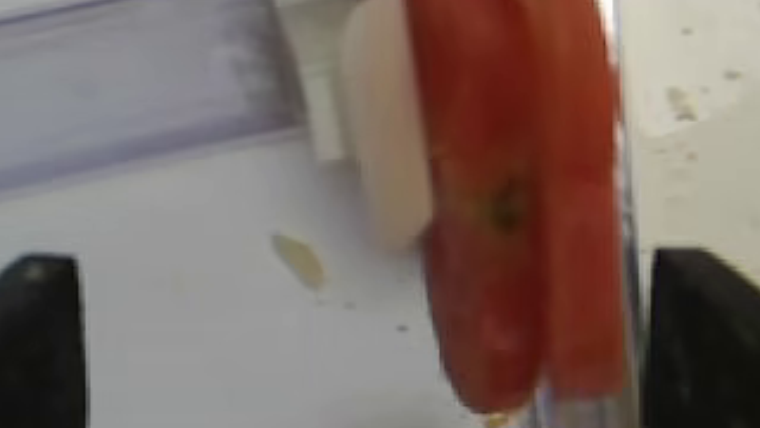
TCP lateral offset to the tomato slices at column 511, row 124 (millimeters; count right as positive): 21
axial distance tip to the tomato slices at column 511, row 124 (millimeters): 50
